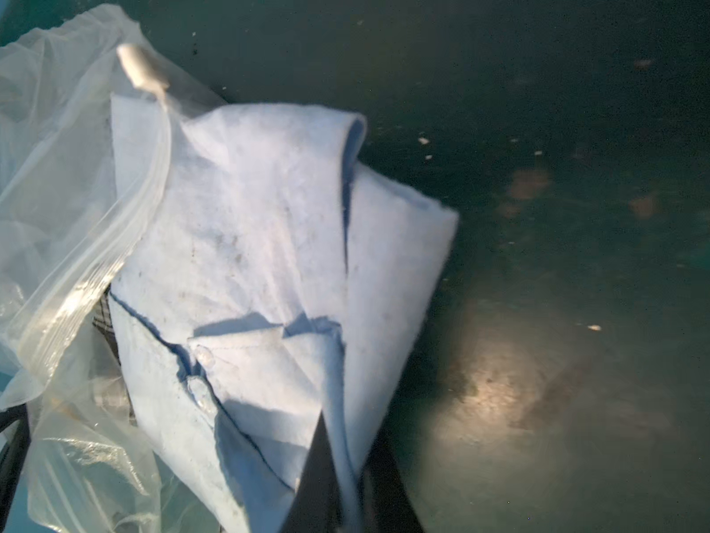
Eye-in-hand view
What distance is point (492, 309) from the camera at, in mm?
158 mm.
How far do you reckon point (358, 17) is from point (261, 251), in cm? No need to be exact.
13 cm.
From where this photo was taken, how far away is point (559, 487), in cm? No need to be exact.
16 cm.
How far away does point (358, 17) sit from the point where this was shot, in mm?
155 mm.
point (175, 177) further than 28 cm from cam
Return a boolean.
False
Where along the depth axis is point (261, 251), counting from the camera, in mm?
114 mm.
